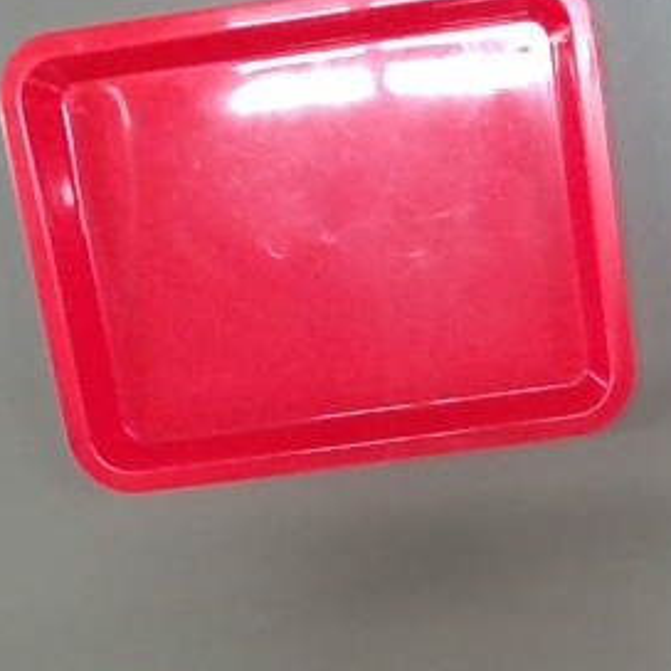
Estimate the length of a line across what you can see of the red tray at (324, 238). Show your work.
Actual span ≈ 32.3 cm
Edge pixels: (33, 270), (609, 190)
Apparent span = √((609 − 33)² + (270 − 190)²) = 582 px
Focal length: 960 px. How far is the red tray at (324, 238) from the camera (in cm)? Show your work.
Distance = focal length × actual span ÷ apparent span = 960 × 32.3 ÷ 582 = 53.3 cm
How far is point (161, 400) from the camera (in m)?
0.572
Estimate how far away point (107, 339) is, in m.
0.564
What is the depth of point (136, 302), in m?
0.563
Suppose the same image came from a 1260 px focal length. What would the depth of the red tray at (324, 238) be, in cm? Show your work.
Distance = focal length × actual span ÷ apparent span = 1260 × 32.3 ÷ 582 = 69.9 cm
